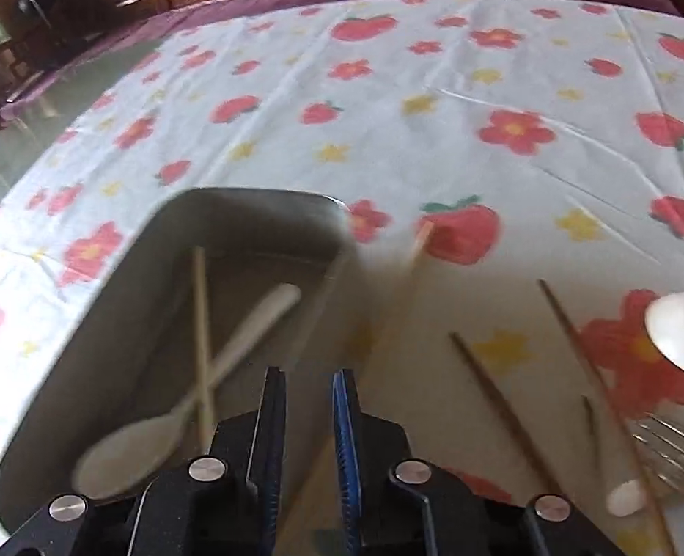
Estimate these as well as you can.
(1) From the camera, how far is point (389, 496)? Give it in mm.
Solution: 77
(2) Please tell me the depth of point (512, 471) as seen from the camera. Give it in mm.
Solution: 166
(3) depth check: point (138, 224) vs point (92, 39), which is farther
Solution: point (92, 39)
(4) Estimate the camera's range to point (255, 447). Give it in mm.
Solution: 88
